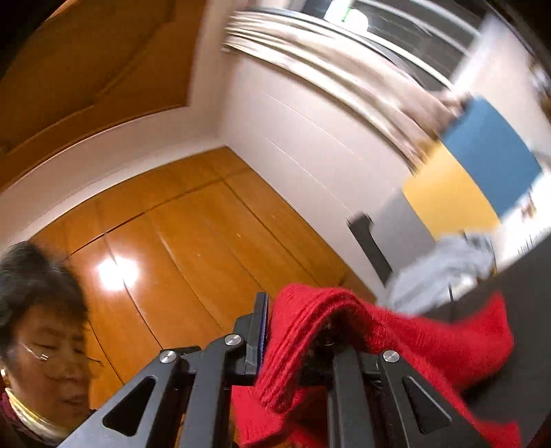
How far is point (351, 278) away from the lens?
1.817 meters

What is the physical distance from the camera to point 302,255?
1772 mm

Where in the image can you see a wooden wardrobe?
(120, 57)

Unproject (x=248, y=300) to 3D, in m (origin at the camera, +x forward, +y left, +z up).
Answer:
(1.376, 0.179, -0.411)

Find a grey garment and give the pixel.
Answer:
(444, 272)

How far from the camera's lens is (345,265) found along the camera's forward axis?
6.171 feet

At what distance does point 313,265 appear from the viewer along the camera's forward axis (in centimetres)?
174.3

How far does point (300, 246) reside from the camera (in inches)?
71.05

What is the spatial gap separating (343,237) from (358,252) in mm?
196

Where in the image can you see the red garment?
(396, 338)

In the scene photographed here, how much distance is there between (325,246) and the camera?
6.315ft

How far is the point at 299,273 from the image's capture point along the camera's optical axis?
1651mm

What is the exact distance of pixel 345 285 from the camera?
175.1 cm

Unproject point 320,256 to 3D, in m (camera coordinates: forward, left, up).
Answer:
(1.829, -0.398, -0.153)
